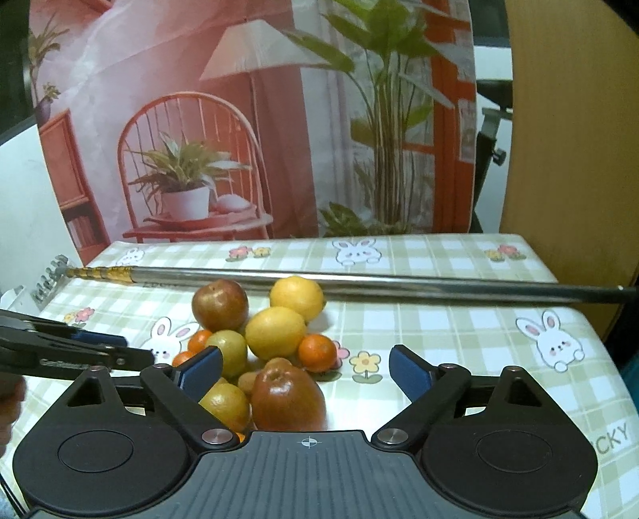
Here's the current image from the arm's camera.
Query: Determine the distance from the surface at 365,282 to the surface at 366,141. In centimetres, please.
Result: 38.8 centimetres
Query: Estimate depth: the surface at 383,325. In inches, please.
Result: 13.0 inches
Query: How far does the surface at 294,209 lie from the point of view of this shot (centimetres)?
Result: 71.2 centimetres
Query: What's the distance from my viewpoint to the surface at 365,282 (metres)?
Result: 0.359 metres
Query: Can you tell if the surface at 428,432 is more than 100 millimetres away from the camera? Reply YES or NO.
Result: NO
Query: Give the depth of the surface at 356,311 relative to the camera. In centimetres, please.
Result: 35.3 centimetres
